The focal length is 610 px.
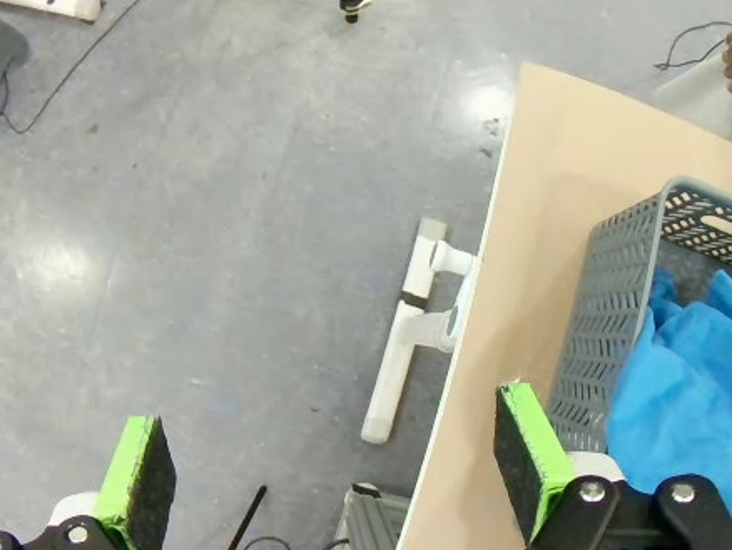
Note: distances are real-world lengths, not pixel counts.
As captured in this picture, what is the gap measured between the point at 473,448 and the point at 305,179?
3.229ft

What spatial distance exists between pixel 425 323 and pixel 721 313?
87.3 cm

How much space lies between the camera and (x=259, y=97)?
137.4cm

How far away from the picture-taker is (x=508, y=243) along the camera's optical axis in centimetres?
49.8

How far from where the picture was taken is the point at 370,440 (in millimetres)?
1305

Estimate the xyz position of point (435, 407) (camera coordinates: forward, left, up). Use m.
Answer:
(1.361, -0.159, -0.303)

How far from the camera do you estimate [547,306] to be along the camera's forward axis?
0.498 m

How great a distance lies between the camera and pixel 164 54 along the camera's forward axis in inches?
53.58

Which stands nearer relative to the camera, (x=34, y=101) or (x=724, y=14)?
(x=34, y=101)

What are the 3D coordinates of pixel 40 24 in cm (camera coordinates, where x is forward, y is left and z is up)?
(133.7, 85.7, 65.1)

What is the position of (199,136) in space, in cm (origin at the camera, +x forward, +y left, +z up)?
(135.5, 38.9, 32.2)

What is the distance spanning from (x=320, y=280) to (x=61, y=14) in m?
0.979

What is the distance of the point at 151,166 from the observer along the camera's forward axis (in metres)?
1.340

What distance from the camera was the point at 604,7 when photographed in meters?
1.482

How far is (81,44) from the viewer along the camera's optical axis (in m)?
1.344

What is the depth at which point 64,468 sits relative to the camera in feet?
4.167

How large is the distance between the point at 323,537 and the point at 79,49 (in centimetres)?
133.7

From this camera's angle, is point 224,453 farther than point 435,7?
No

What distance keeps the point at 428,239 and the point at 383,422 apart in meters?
0.415

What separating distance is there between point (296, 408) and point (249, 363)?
5.73 inches
